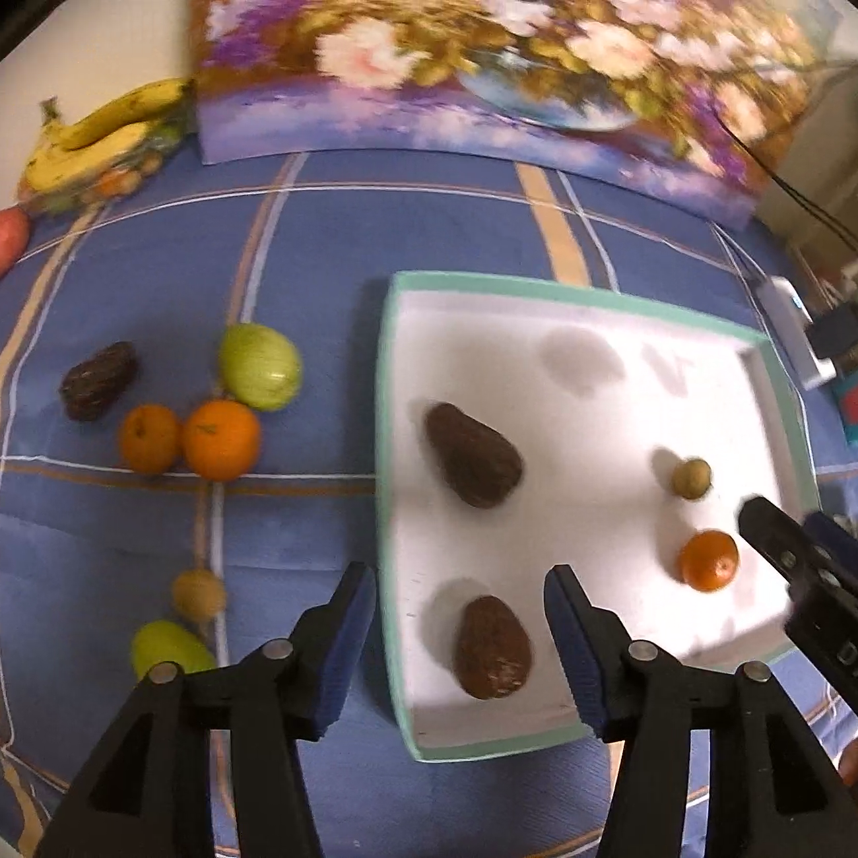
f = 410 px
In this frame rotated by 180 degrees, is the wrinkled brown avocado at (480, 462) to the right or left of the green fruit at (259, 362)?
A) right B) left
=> B)
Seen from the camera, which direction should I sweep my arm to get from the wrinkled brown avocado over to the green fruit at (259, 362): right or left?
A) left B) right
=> A)
